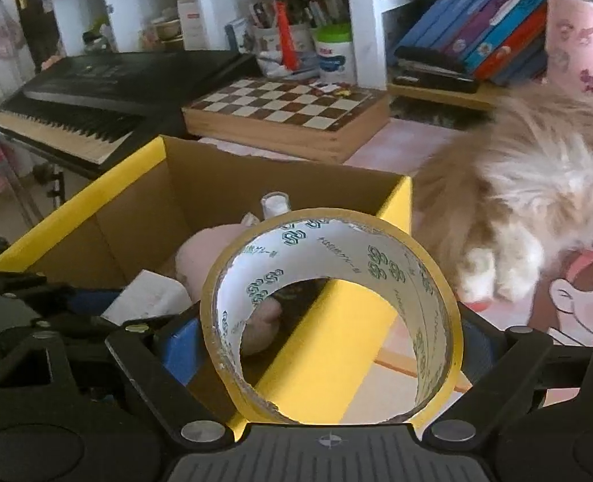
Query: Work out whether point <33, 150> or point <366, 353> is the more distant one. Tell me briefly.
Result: Between point <33, 150> and point <366, 353>, the more distant from the lens is point <33, 150>.
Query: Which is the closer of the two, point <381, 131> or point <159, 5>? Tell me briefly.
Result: Of point <381, 131> and point <159, 5>, the shallower in depth is point <381, 131>.
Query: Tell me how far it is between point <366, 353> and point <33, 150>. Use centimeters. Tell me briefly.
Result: Taking depth into account, point <366, 353> and point <33, 150> are 85.5 cm apart.
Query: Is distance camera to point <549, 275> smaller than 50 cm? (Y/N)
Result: Y.
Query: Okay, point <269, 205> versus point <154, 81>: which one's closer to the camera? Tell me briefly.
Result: Out of point <269, 205> and point <154, 81>, closest to the camera is point <269, 205>.
